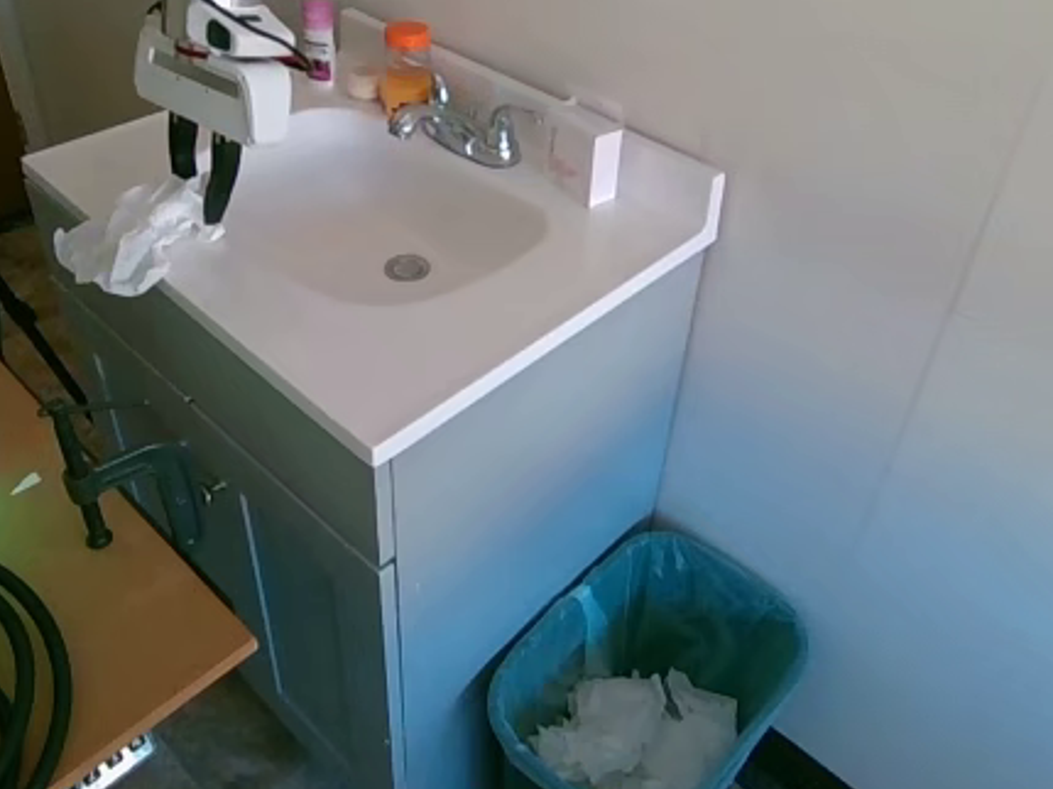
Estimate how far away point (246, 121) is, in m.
0.853
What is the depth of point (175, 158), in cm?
95.0
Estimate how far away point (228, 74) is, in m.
0.862
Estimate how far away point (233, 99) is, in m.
0.860
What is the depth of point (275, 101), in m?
0.856
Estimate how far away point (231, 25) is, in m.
0.831
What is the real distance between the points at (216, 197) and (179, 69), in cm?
12.4
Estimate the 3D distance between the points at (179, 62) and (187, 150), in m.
0.089
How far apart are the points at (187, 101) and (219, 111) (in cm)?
5.0
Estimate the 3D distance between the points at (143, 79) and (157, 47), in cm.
4.1
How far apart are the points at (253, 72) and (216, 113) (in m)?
0.069
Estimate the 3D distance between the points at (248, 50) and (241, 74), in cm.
2.2
